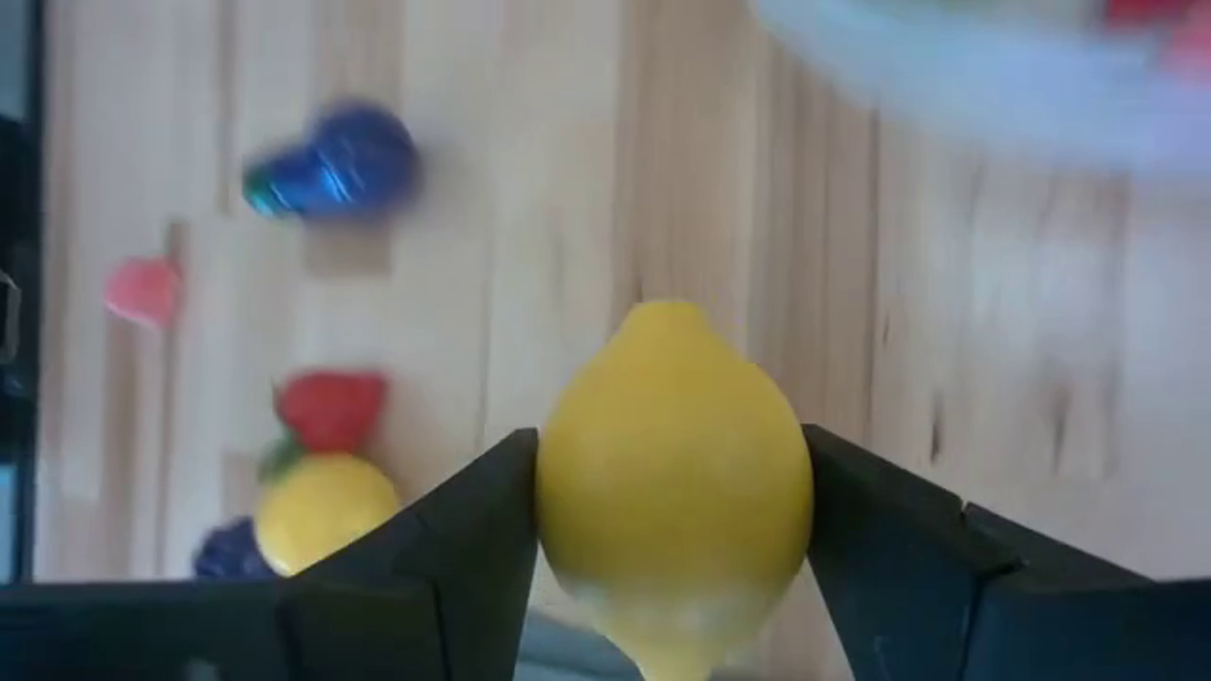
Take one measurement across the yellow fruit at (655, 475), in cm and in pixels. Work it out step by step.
True size ≈ 4.3 cm
Endpoints: (568, 388), (778, 598)
Size in pixels = √((778 - 568)² + (598 - 388)²) = 297 px
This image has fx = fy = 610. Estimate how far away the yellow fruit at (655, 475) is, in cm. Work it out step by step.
Depth = focal length × true size / size in pixels = 610 × 4.3 / 297 = 8.8 cm
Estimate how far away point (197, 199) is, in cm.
27.2
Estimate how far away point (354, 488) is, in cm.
20.2
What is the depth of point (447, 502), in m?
0.075
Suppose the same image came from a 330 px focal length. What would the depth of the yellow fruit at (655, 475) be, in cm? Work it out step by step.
Depth = focal length × true size / size in pixels = 330 × 4.3 / 297 = 4.8 cm
